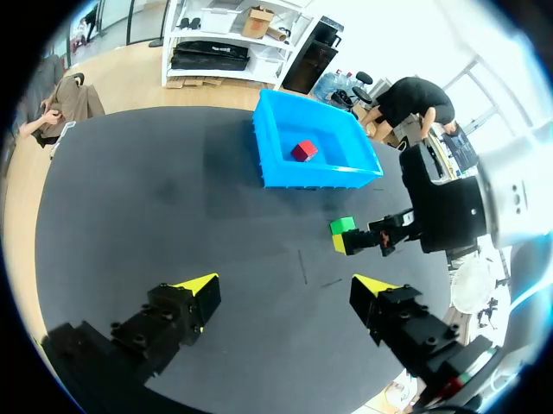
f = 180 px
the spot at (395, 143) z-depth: 90 inches
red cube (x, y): (304, 150)
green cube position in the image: (343, 226)
